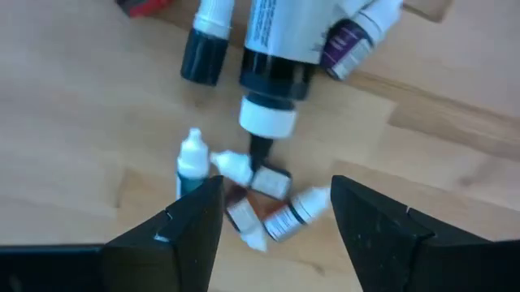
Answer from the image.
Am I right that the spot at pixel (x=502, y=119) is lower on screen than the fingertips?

no

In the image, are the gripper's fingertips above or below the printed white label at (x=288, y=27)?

below

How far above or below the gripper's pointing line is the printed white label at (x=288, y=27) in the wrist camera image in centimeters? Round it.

up 6

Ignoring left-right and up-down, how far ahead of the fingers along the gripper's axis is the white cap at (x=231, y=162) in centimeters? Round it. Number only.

4

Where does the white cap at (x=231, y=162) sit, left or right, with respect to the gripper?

left

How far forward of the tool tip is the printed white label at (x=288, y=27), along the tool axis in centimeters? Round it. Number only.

2

